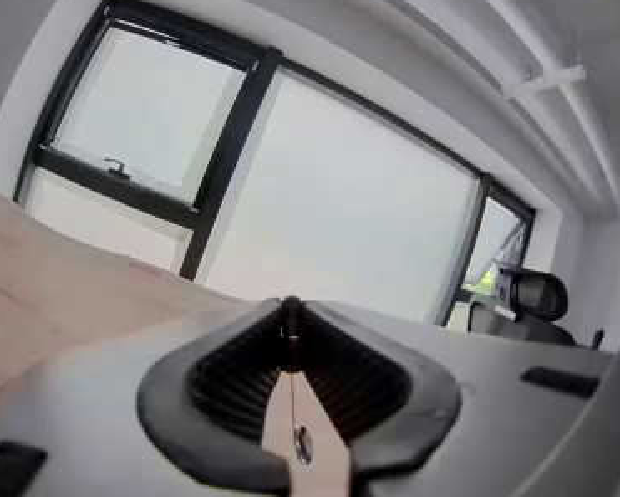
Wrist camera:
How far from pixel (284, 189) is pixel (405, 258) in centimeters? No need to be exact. The vector from pixel (405, 258) to pixel (284, 189) has a length of 89 cm.
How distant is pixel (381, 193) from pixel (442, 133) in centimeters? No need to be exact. Measured point to point, pixel (442, 133) and pixel (381, 193) are 51 cm apart.
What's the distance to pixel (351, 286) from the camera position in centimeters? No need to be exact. The depth of pixel (351, 286) is 151 cm.
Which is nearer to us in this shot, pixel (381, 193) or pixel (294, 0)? Of pixel (381, 193) and pixel (294, 0), nearest the camera position is pixel (294, 0).
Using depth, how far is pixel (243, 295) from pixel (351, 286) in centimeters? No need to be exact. The Euclidean distance from pixel (243, 295) to pixel (351, 286) measures 62 cm.
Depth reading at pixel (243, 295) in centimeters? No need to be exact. Pixel (243, 295) sits 131 cm from the camera.
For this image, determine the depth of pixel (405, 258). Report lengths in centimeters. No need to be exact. The distance between the lens and pixel (405, 258) is 160 cm.
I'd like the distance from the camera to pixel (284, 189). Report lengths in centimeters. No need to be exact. Pixel (284, 189) appears at a camera distance of 124 cm.
